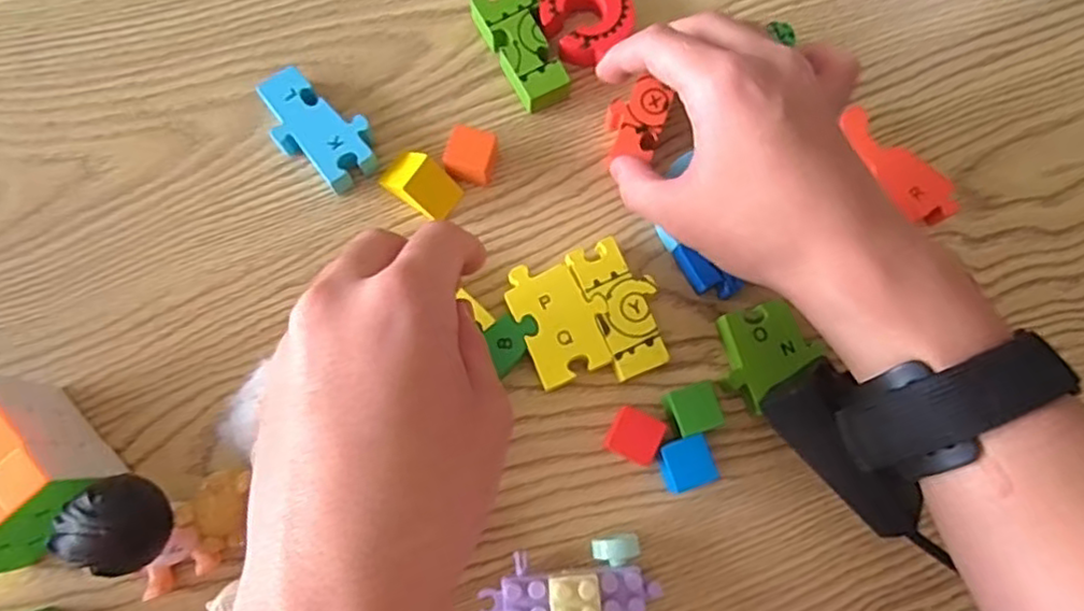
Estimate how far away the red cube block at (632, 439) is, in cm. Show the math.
Endpoints: (611, 424), (659, 448)
Actual size ≈ 2.4 cm
Size in pixels = √((659 − 611)² + (448 − 424)²) = 54 px
Focal length ≈ 710 px
Distance from the camera = focal length × actual size / size in pixels = 710 × 2.4 / 54 = 31.6 cm
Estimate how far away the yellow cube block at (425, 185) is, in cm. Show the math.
Endpoints: (393, 163), (454, 208)
Actual size ≈ 3.6 cm
Size in pixels = √((454 − 393)² + (208 − 163)²) = 76 px
Distance from the camera = focal length × actual size / size in pixels = 710 × 3.6 / 76 = 33.6 cm
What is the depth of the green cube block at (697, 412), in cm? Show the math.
Endpoints: (666, 412), (717, 395)
Actual size ≈ 2.4 cm
Size in pixels = √((717 − 666)² + (412 − 395)²) = 54 px
Distance from the camera = focal length × actual size / size in pixels = 710 × 2.4 / 54 = 31.6 cm
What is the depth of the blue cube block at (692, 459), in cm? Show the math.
Endpoints: (660, 473), (713, 455)
Actual size ≈ 2.5 cm
Size in pixels = √((713 − 660)² + (473 − 455)²) = 56 px
Distance from the camera = focal length × actual size / size in pixels = 710 × 2.5 / 56 = 31.7 cm
